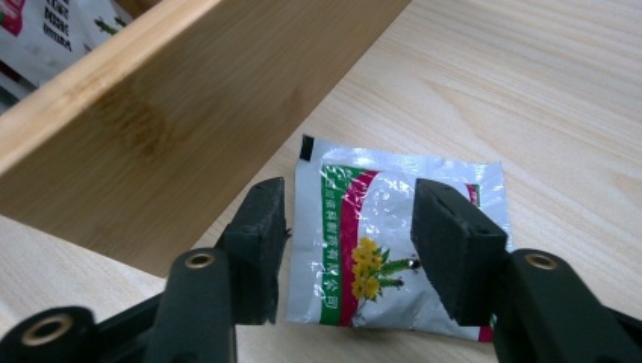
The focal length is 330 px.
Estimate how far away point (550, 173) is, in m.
0.14
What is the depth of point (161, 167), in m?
0.09
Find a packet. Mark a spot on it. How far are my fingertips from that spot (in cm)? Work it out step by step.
Where the fingertips would meet: at (346, 206), depth ≈ 11.2 cm
Packet: at (359, 283), depth ≈ 11.4 cm
Forward = object depth − fingertip depth = 11.4 − 11.2 = 0.2 cm
Right of the fingertips ≈ 0.5 cm
Down from the fingertips ≈ 2.7 cm
Straight-line distance = √(forward² + right² + down²) = √(0.2² + 0.5² + 2.7²) = 2.8 cm
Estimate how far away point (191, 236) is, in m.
0.12
